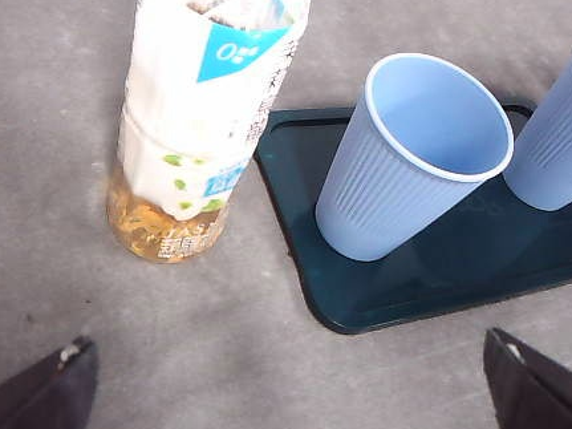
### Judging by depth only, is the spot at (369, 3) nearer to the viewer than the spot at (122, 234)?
No.

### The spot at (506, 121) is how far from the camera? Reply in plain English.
Depth: 313mm.

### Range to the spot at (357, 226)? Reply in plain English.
About 339mm.

